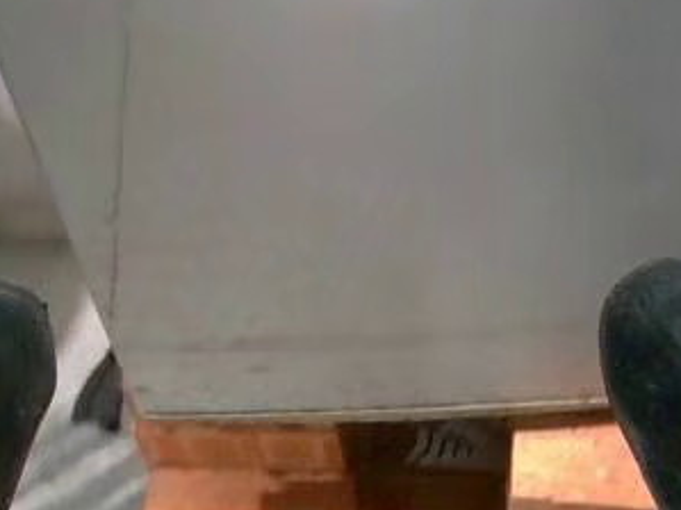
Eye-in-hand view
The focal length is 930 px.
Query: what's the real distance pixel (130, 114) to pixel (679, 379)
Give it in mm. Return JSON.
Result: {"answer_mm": 517}
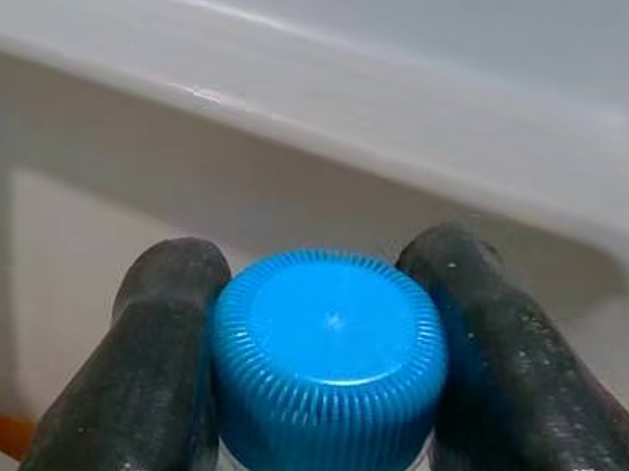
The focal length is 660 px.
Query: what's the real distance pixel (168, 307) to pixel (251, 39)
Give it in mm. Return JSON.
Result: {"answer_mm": 175}
